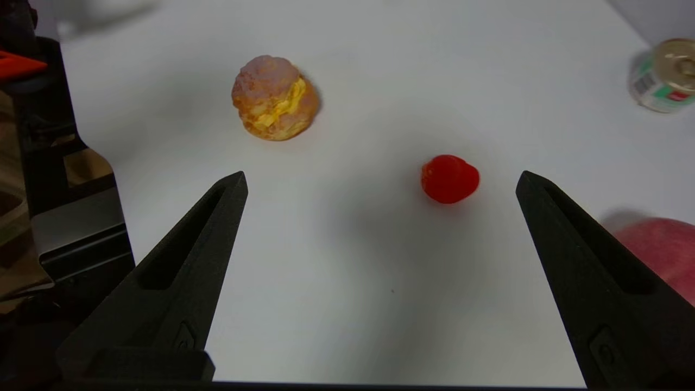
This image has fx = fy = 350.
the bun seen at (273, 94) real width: 68 millimetres
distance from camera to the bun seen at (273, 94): 304 millimetres
